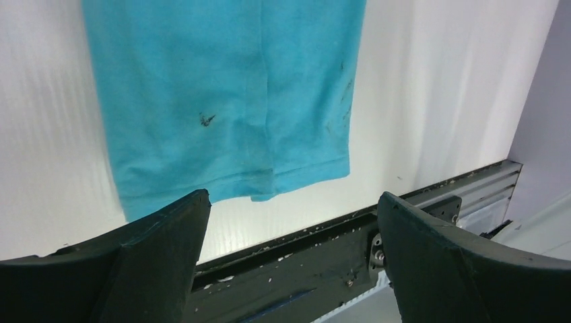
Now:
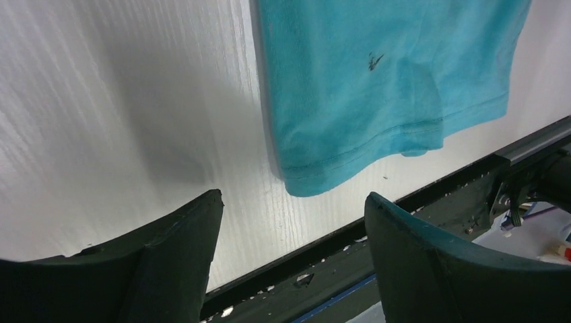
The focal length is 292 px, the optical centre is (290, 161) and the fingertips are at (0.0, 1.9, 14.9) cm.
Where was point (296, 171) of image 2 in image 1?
[129, 200]
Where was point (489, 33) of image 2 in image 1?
[317, 109]
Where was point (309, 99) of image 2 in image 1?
[142, 142]
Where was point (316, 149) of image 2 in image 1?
[150, 183]
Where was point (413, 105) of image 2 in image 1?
[248, 157]
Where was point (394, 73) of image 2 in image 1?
[230, 130]
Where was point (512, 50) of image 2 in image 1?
[347, 124]
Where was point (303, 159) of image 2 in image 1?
[136, 191]
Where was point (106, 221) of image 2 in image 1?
out of view
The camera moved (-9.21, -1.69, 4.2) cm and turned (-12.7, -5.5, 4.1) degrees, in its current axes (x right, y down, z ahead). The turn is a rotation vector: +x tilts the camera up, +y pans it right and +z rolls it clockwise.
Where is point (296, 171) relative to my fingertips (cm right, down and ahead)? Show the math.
Match in image 1: (129, 200)
Lens distortion: small
Corrected for the turn = (129, 200) rotated by (12.7, 5.5, -4.1) degrees = (166, 145)
Shift in x = 166 − 296 = -130 px
Pixels from centre = 166 − 290 = -124 px
Depth = (focal length × move right − pixels from centre × move ahead) ÷ shift = (292 × (-9.21) − (-124) × 4.2) ÷ (-130) = (-2689.32 − (-520.8)) ÷ (-130) = -2168.52 ÷ (-130) = 16.7 cm
Right of the camera = (x − centre x) × depth ÷ focal length = (296 − 290) × 16.7 ÷ 292 = 0.3 cm
Down from the camera = (y − centre y) × depth ÷ focal length = (171 − 161) × 16.7 ÷ 292 = 0.6 cm
From the fingertips = (right, down, depth) − fingertips = (0.3, 0.6, 16.7) − (0.0, 1.9, 14.9) = (0.3, -1.3, 1.8) cm
Would the fingertips close on that exact spot? no
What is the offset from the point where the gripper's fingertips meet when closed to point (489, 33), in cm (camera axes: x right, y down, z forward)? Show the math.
Match in image 1: (317, 109)
Lens distortion: small
Corrected for the turn = (317, 109) rotated by (12.7, 5.5, -4.1) degrees = (342, 34)
Shift in x = 342 − 489 = -147 px
Pixels from centre = 342 − 290 = 52 px
Depth = (focal length × move right − pixels from centre × move ahead) ÷ shift = (292 × (-9.21) − 52 × 4.2) ÷ (-147) = (-2689.32 − 218.4) ÷ (-147) = -2907.72 ÷ (-147) = 19.8 cm
Right of the camera ≈ 13.7 cm
Down from the camera ≈ -8.8 cm
From the fingertips = (right, down, depth) − fingertips = (13.7, -8.8, 19.8) − (0.0, 1.9, 14.9) = (13.7, -10.7, 4.9) cm
Would the fingertips close on that exact spot? no
